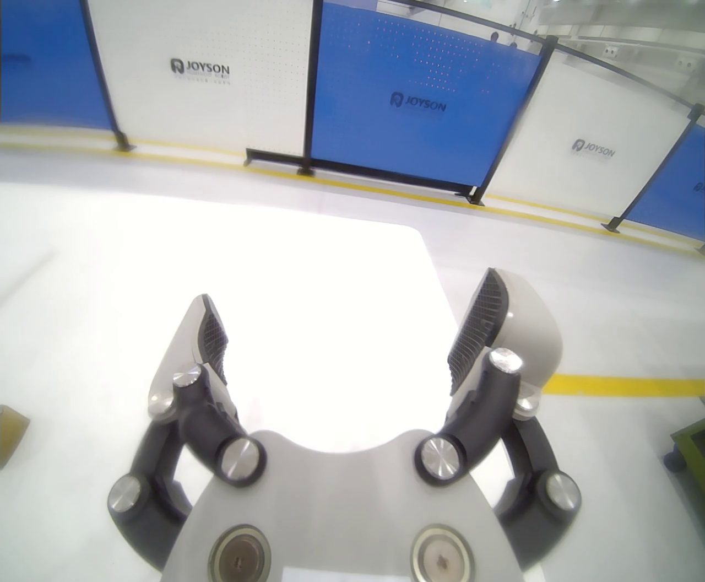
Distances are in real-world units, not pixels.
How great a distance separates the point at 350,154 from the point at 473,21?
43.18 inches

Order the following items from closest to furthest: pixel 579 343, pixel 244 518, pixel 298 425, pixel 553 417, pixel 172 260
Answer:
1. pixel 244 518
2. pixel 298 425
3. pixel 172 260
4. pixel 553 417
5. pixel 579 343

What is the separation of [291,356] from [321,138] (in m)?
2.000

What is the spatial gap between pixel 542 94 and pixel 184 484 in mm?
2555

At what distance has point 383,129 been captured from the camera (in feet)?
6.229

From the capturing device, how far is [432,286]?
43.3 cm

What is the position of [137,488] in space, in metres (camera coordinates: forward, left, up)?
(0.063, 0.054, -0.053)

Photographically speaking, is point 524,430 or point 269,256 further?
point 269,256

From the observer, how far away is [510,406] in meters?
0.071

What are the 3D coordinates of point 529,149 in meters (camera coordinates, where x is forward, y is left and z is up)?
(1.962, -1.389, 1.005)

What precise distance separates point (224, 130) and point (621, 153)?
308.4cm

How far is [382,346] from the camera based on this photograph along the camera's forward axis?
1.098ft

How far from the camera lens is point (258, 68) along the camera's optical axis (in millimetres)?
1662

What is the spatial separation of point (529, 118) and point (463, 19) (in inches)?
31.32

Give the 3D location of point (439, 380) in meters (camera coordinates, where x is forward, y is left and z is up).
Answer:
(0.311, -0.108, -0.118)

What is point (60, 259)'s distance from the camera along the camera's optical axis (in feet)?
1.160

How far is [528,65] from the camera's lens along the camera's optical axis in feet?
5.288

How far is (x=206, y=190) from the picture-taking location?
172.1cm

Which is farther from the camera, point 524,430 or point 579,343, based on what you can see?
point 579,343

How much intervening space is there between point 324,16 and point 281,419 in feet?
6.873

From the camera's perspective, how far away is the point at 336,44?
1.577 metres

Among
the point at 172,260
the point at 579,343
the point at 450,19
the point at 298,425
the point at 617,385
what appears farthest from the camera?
the point at 450,19
